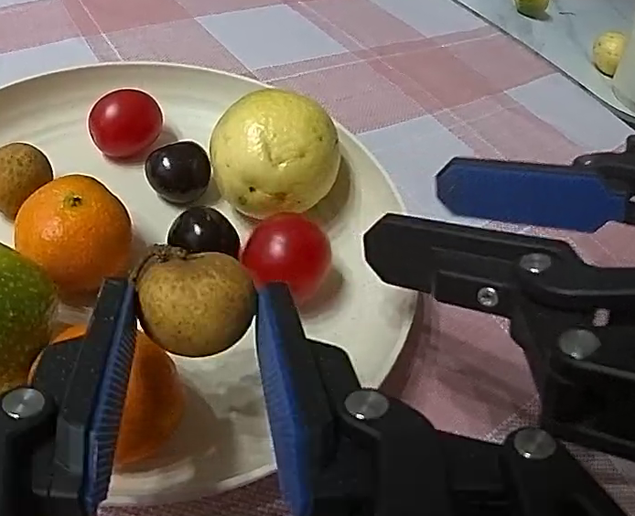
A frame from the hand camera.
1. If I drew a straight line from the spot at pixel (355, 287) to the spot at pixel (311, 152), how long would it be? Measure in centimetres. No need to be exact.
around 5 cm
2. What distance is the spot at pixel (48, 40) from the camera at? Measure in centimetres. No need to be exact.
around 29 cm
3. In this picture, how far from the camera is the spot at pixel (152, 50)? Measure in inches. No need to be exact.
around 12 in
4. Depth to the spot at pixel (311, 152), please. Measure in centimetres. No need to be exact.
around 19 cm
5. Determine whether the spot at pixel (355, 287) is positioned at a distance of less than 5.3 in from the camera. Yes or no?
no
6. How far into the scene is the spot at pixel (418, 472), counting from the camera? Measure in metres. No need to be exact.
around 0.07 m
